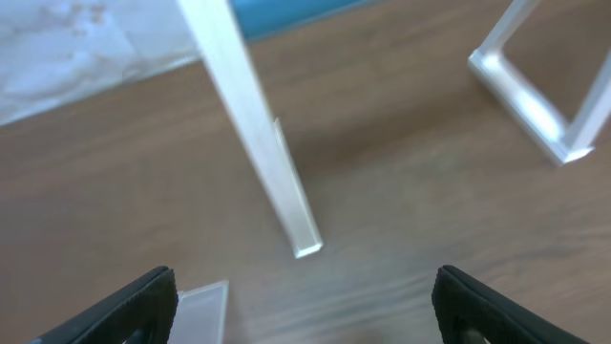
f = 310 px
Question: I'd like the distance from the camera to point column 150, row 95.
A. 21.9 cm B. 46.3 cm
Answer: B

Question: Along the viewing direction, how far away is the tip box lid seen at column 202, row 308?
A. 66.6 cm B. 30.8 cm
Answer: B

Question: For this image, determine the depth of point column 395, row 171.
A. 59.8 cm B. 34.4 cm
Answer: B

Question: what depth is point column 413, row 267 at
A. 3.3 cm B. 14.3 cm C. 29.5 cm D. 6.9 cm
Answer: C

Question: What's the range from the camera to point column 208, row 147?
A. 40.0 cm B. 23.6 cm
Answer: A

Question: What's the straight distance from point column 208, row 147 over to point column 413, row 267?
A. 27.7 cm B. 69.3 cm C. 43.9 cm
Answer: A

